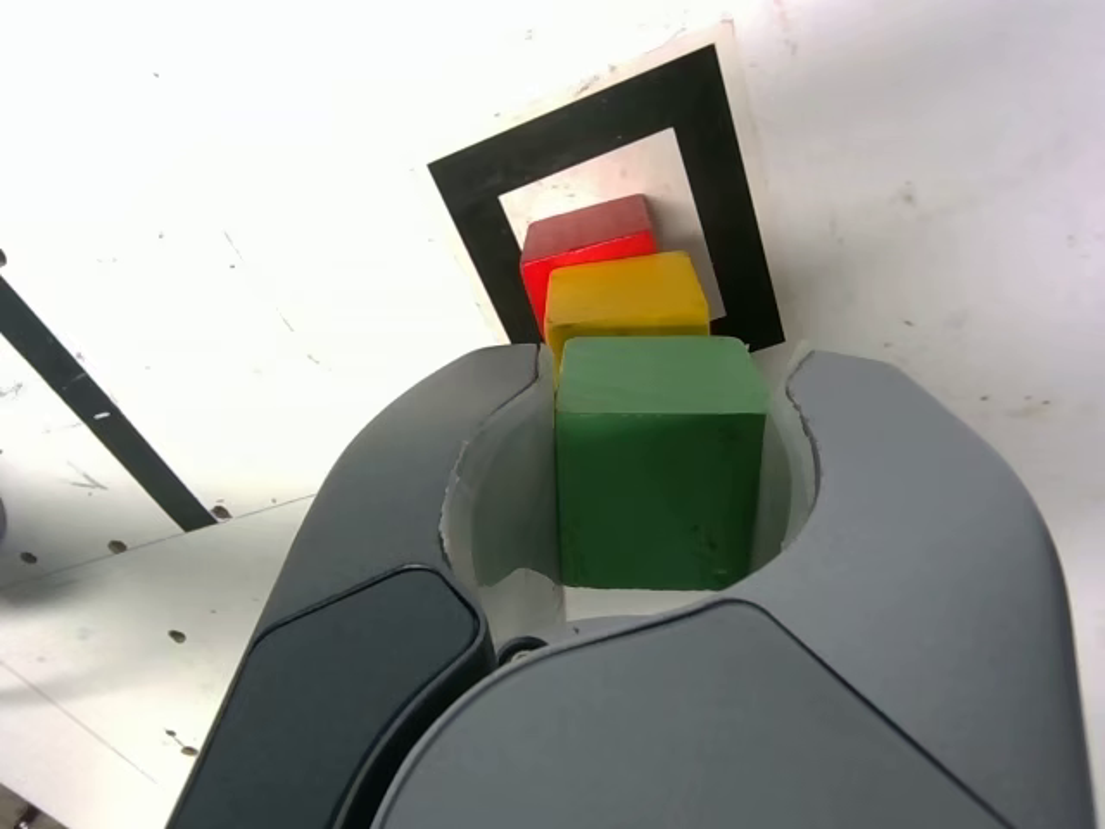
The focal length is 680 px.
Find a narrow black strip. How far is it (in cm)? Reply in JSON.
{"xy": [94, 398], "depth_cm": 28.2}
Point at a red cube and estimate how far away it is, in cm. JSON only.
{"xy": [605, 232], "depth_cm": 20.5}
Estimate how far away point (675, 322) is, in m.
0.162
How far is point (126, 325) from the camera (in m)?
0.262
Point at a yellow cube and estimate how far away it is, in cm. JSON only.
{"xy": [643, 294], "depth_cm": 17.4}
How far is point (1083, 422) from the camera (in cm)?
26.6
